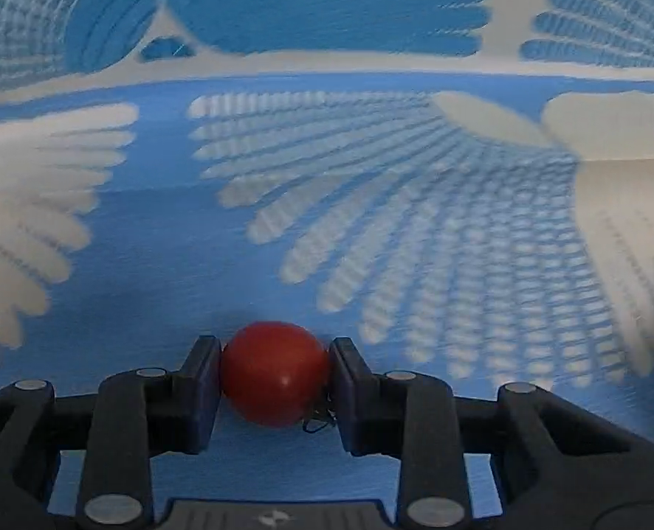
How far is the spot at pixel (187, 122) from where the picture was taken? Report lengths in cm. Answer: 20.2 centimeters or so.
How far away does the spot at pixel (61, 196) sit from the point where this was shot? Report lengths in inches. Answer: Depth: 7.3 inches.
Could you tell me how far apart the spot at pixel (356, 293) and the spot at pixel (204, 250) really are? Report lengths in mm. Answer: It's about 54 millimeters.
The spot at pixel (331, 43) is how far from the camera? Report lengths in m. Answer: That's 0.209 meters.
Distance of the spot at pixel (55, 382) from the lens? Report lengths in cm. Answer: The depth is 16.2 centimeters.
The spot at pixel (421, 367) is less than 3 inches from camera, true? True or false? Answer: false
